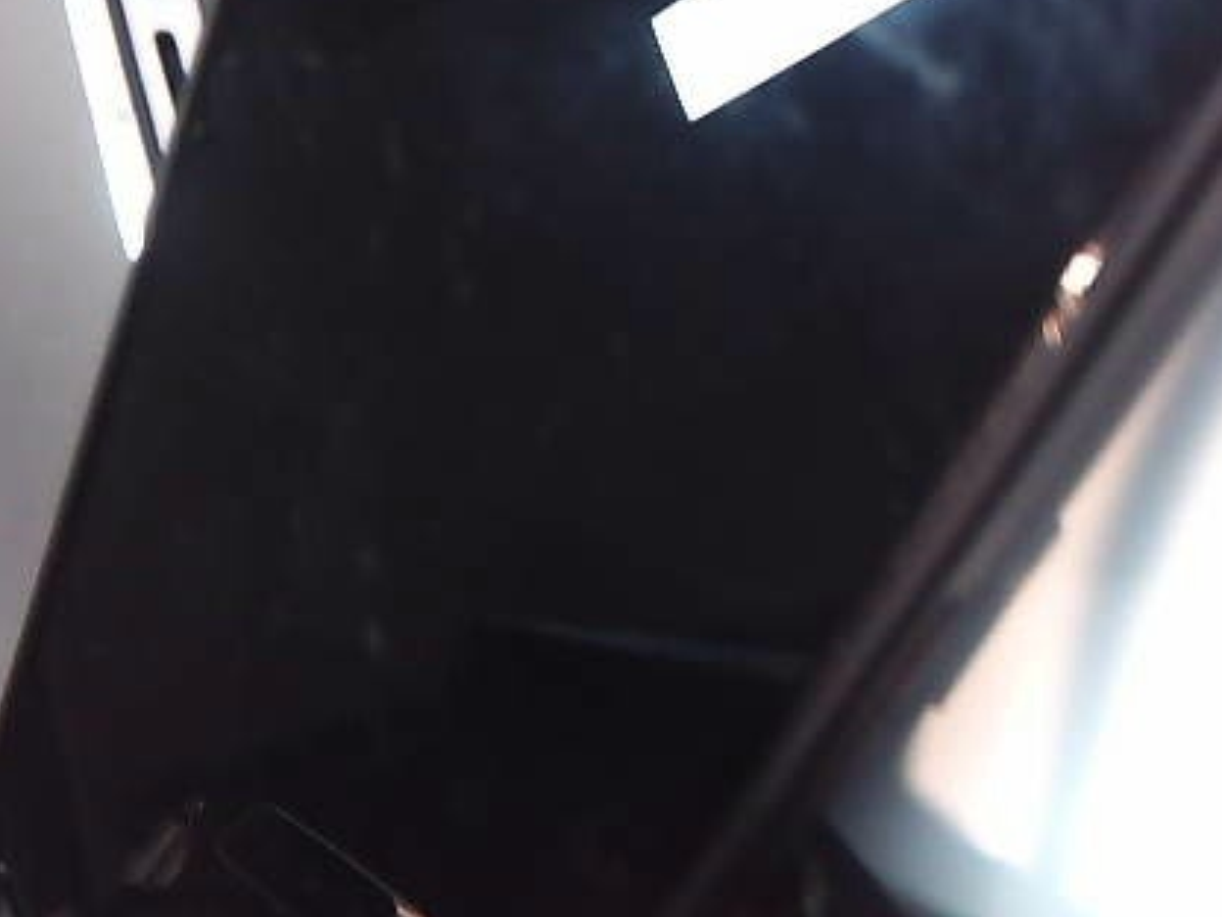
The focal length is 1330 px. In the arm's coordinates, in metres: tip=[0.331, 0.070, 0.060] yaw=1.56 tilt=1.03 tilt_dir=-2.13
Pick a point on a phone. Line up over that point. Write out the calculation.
Phone: pixel (665, 342)
Going straight down, the gripper lands at: (478, 795)
Gap right in the image ≈ 0.015 m
Gap up in the image ≈ 0.036 m
Image right, in the arm's axes = (cos(yaw), sin(yaw)) = (cos(1.56), sin(1.56)) = (0.011, 1.000)
Image up, in the arm's axes = (-sin(yaw), cos(yaw)) = (-1.000, 0.011)
Move = gap right × image right + gap up × image up = 0.015 × (0.011, 1.000) + 0.036 × (-1.000, 0.011) = (-0.036, 0.015) m
Goal = tip + move = (0.331, 0.070) + (-0.036, 0.015) = (0.295, 0.085) m
Distance to move = √((-0.036)² + 0.015²) = 0.039 m
Lined up already (within 0.02 m)? 0.039 ≥ 0.02, so no
